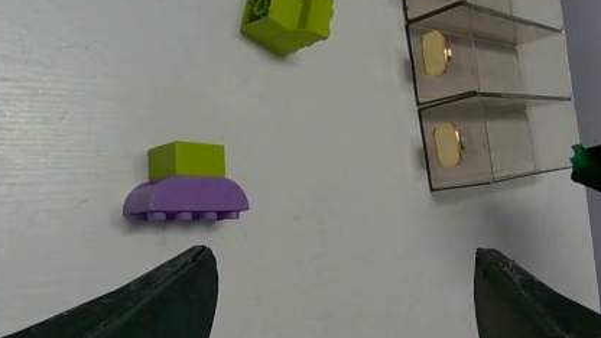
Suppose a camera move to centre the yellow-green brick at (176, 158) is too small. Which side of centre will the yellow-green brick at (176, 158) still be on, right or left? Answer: Left
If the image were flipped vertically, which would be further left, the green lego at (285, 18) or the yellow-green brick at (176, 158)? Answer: The yellow-green brick
